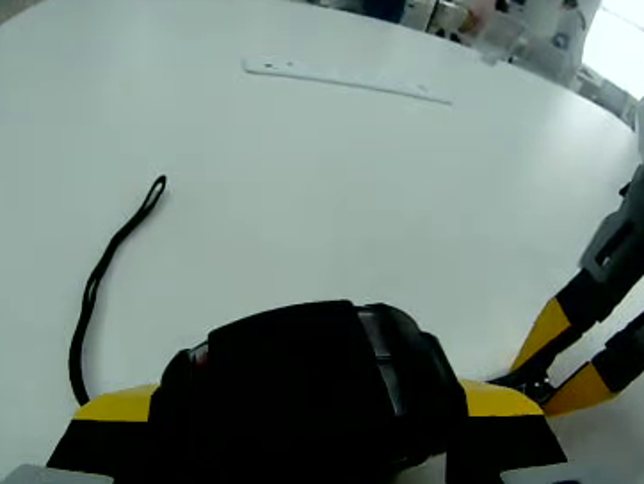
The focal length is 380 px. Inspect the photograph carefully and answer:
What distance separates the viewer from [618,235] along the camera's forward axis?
15.2 cm

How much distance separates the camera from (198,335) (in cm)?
16.3

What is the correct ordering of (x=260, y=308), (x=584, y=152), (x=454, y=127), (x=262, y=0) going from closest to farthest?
(x=260, y=308), (x=454, y=127), (x=584, y=152), (x=262, y=0)

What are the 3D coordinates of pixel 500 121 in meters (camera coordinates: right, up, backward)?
(0.278, 0.181, -0.517)

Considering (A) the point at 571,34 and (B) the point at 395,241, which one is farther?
(A) the point at 571,34

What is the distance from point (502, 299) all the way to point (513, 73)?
1009 millimetres

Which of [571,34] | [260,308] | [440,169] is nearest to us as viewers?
[260,308]

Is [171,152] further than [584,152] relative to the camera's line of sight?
No

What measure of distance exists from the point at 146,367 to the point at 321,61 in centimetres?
46.9

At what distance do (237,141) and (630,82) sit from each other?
19.446 feet

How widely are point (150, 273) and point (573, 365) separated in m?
0.261

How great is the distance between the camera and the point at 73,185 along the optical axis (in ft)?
0.670

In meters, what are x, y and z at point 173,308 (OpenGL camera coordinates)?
(-0.070, -0.033, -0.169)

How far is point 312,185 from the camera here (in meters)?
0.267

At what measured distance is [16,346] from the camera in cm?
12.6

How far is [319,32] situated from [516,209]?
19.83 inches

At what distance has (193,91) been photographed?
1.088 ft

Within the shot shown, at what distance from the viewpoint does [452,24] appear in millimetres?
3038

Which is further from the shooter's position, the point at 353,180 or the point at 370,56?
the point at 370,56

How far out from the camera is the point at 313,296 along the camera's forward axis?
0.646 ft

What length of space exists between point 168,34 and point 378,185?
0.396 metres

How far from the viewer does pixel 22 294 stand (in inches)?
5.67

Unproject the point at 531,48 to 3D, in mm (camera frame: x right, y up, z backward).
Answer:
(2095, 1868, -2976)
